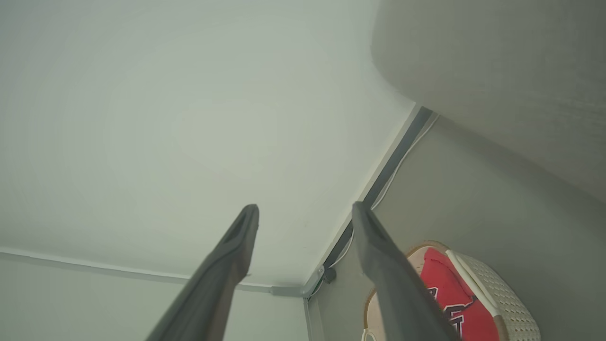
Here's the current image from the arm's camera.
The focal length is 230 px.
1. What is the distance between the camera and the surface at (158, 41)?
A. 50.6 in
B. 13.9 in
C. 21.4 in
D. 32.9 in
C
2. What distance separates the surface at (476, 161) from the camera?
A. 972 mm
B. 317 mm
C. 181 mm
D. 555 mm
D
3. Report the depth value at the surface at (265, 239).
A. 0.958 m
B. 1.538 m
A
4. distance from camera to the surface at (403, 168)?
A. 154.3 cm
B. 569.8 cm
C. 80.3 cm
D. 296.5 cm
C
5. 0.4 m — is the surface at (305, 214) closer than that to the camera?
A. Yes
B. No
B
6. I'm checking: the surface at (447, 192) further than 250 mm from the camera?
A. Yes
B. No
A
